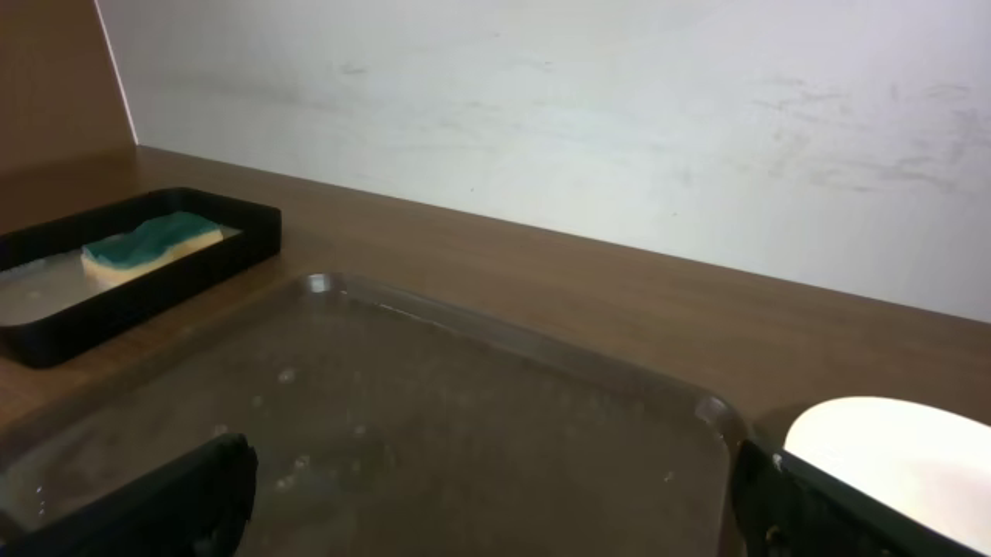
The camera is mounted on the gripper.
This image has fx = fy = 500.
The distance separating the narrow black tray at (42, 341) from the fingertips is 42.5 centimeters.
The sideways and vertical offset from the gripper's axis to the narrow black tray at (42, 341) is 33.1 centimeters to the left and 12.3 centimeters down.
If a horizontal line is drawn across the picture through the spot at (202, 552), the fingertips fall above it.
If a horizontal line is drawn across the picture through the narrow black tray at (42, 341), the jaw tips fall below it.
